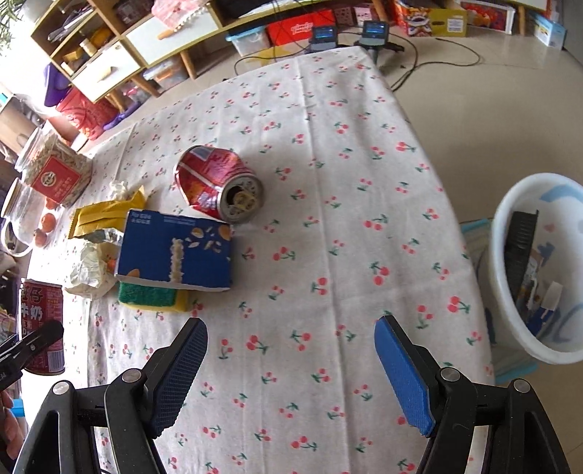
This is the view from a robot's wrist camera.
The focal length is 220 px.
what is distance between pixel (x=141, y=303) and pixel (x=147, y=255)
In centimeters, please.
4.7 cm
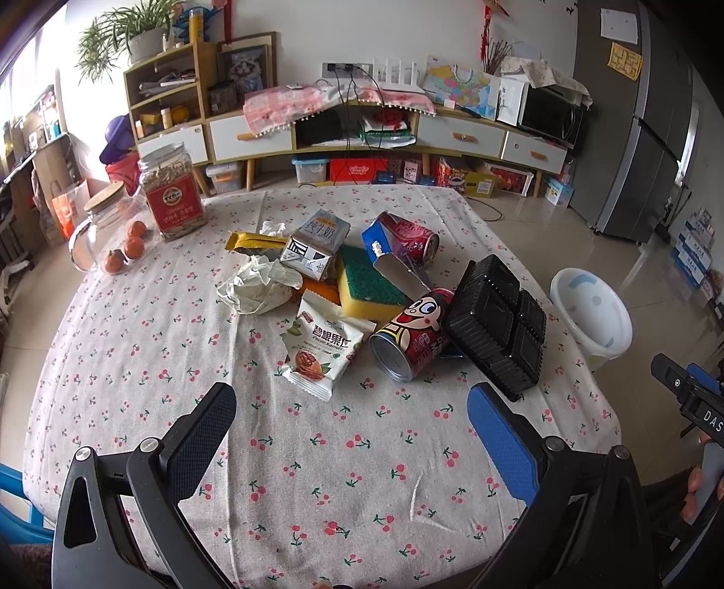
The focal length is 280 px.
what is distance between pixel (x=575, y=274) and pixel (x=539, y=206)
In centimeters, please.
121.3 cm
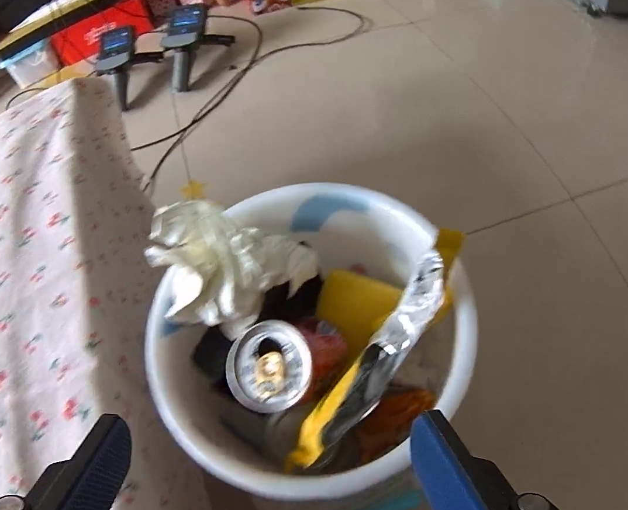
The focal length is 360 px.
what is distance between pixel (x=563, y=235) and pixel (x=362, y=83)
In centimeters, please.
46.2 cm
